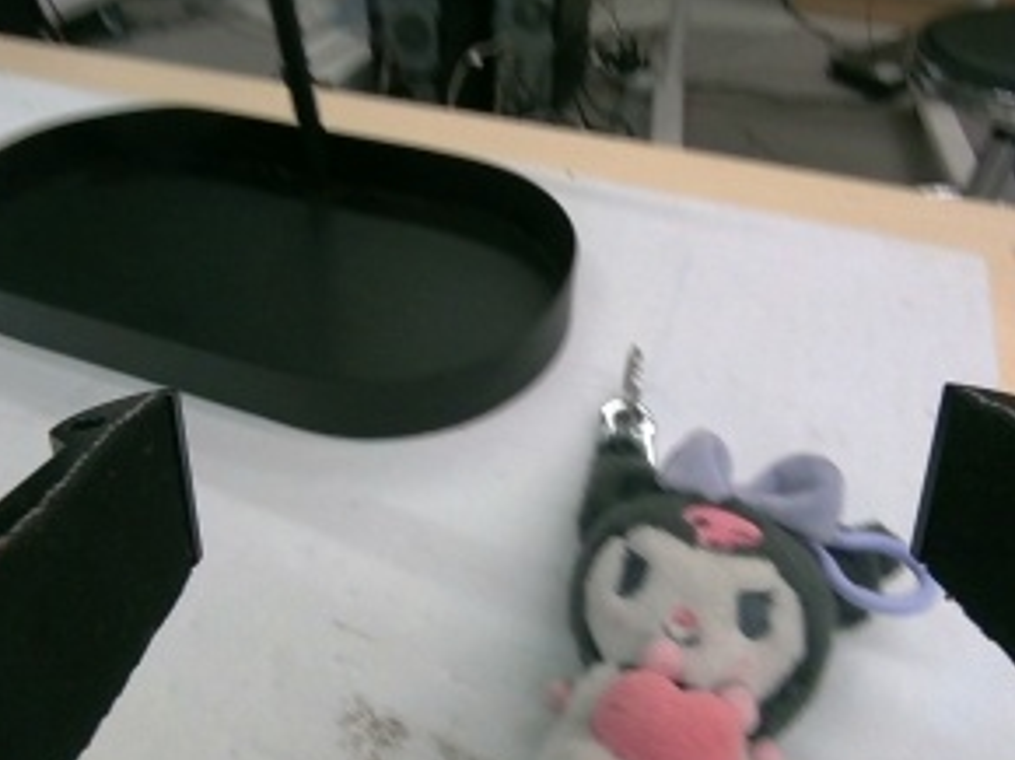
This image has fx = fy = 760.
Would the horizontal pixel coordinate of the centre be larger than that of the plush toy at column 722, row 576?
no
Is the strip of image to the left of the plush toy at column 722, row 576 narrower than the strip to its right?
no
